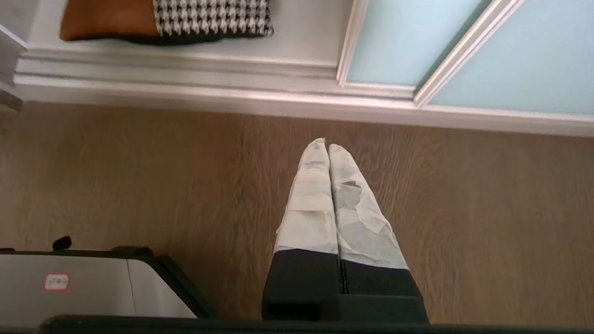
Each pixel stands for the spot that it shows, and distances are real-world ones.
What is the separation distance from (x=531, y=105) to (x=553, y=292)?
1.488 feet

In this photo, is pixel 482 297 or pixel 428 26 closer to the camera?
pixel 428 26

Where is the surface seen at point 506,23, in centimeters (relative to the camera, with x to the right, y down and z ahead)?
(30.2, -20.9, 42.9)

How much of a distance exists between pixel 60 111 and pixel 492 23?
37.01 inches

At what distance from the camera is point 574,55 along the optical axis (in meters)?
0.489

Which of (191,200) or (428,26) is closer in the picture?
(428,26)

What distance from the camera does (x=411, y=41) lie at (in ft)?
1.742

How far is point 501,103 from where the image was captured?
0.647 m

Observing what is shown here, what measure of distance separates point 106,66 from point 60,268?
48.9cm

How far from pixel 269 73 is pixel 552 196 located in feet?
2.496

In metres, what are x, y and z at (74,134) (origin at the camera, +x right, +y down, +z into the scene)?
(-0.556, -0.081, 0.735)

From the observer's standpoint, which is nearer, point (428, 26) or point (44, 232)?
point (428, 26)

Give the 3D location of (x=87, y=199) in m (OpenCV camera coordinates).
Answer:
(-0.498, 0.076, 0.700)

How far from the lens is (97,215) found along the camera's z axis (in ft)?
2.272

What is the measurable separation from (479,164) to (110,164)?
0.912 m

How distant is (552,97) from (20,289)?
0.986m

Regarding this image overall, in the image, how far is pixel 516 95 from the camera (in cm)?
61.6

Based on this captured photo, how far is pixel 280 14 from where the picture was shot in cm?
72.3

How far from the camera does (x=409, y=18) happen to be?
18.90 inches

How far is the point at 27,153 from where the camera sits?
0.721 metres

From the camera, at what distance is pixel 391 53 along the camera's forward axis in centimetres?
56.6
